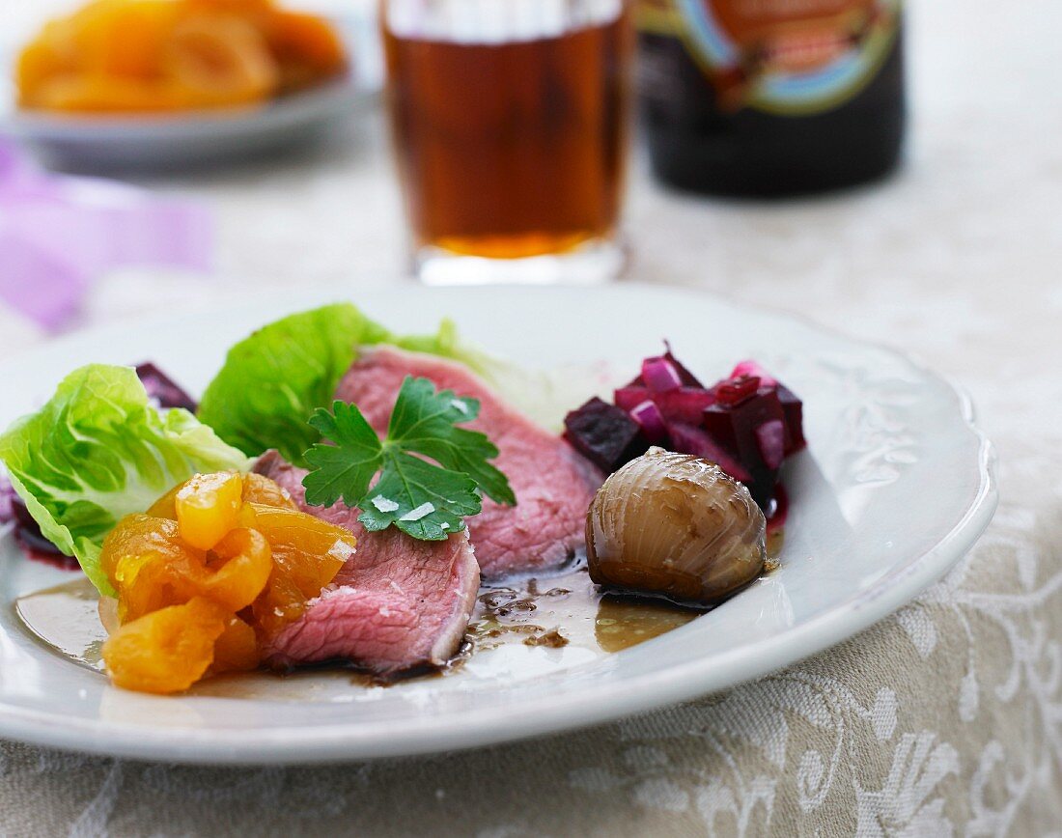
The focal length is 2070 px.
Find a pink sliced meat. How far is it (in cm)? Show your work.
Pixel: (518, 459)
Edge pixels: (372, 349), (580, 546)
Size in pixels = sqrt((580 - 372)**2 + (546 - 349)**2) = 286 px
Physical size ~ 7.6 cm
Depth = focal length * physical size / size in pixels = 2070 * 7.6 / 286 = 55.0 cm
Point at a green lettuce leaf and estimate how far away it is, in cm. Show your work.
Pixel: (303, 375)
Edge pixels: (199, 415), (452, 321)
Size in pixels = sqrt((452 - 199)**2 + (415 - 321)**2) = 270 px
Physical size ~ 7.4 cm
Depth = focal length * physical size / size in pixels = 2070 * 7.4 / 270 = 56.7 cm
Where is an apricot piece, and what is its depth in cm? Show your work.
Pixel: (165, 647)
Edge pixels: (109, 674), (227, 617)
Size in pixels = sqrt((227 - 109)**2 + (674 - 617)**2) = 131 px
Physical size ~ 2.9 cm
Depth = focal length * physical size / size in pixels = 2070 * 2.9 / 131 = 45.8 cm
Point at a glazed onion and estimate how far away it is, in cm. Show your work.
Pixel: (676, 530)
Edge pixels: (586, 517), (763, 543)
Size in pixels = sqrt((763 - 586)**2 + (543 - 517)**2) = 179 px
Physical size ~ 4.2 cm
Depth = focal length * physical size / size in pixels = 2070 * 4.2 / 179 = 48.6 cm
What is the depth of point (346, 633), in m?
0.47
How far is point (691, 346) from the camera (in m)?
0.62
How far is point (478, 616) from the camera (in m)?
0.49
